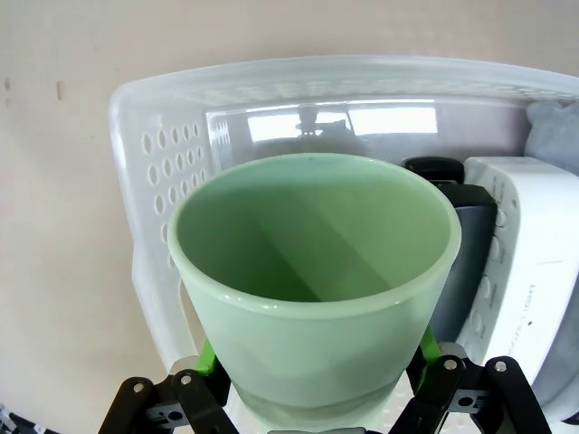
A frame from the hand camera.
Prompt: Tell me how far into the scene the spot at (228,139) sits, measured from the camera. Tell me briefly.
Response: The camera is 6.7in from the spot at (228,139).

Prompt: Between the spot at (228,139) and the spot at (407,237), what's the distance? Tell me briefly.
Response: Somewhere around 4.3in.

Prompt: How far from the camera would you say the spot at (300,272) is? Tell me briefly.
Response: That's 5.8in.

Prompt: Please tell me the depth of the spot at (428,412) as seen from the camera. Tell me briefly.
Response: The depth is 3.1in.

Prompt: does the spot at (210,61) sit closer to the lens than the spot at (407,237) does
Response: no

